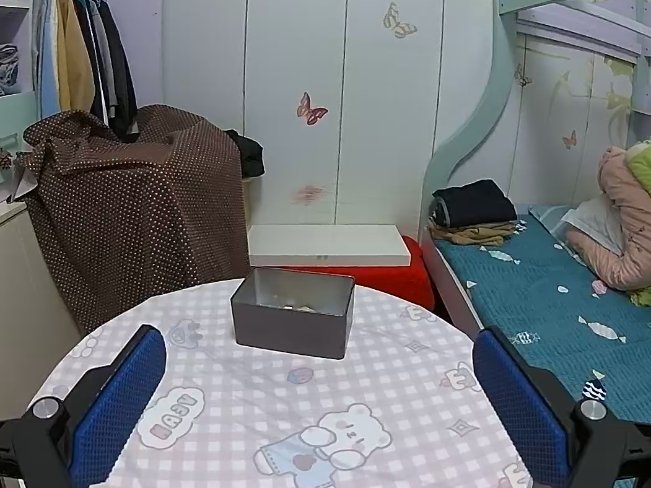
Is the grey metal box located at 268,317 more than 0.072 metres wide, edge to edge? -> yep
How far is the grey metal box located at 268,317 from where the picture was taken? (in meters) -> 0.447 metres, roughly.
